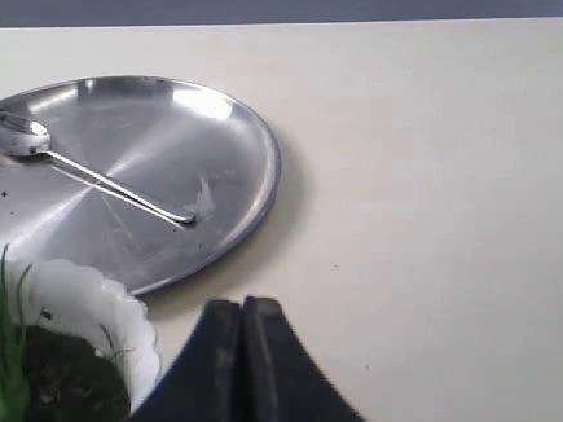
Compute the depth of point (523,137) in camera coordinates. Give it in inches.
=> Its depth is about 19.1 inches.
How far from the camera would you say point (298,229) is (inches)?
=> Estimated at 15.9 inches.
What's the depth to point (361,396) (inches)?
=> It's about 12.3 inches away.
So how far away from us is point (211,58) in this picture (inches)?
=> Somewhere near 23.3 inches.
